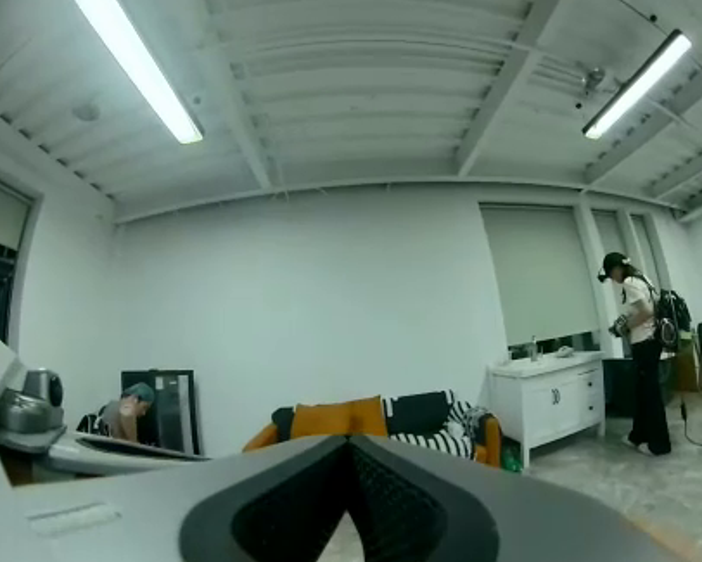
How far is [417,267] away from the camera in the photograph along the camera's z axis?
234.2 cm

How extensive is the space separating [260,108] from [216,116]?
0.336 m

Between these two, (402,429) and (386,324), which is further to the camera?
(386,324)

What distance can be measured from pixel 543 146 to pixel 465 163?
36.27 inches

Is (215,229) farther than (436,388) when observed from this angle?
Yes

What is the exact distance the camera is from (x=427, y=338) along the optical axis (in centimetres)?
217.1

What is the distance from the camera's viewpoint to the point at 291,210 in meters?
2.485

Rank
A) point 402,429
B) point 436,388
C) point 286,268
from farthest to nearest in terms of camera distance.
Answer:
point 286,268 → point 436,388 → point 402,429

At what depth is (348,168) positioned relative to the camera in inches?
93.89

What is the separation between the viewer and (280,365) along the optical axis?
2094 millimetres

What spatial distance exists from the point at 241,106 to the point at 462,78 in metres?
1.536

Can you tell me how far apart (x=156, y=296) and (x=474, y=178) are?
3362 millimetres

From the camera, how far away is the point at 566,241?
102.24 inches

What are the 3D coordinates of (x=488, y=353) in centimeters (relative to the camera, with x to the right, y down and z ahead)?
(124.4, 63.8, 213.5)

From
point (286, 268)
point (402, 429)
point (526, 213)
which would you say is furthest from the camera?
point (526, 213)

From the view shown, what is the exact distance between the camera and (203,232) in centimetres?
241.5

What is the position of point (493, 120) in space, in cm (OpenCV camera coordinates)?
(105.4, -121.8, 166.8)

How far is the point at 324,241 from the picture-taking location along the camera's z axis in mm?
2397

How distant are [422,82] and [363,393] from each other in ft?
7.918

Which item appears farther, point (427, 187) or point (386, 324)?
point (427, 187)

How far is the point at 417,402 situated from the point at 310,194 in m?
2.158

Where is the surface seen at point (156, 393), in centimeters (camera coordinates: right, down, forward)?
(-153.0, 85.2, 164.4)

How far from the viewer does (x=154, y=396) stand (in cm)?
161.9
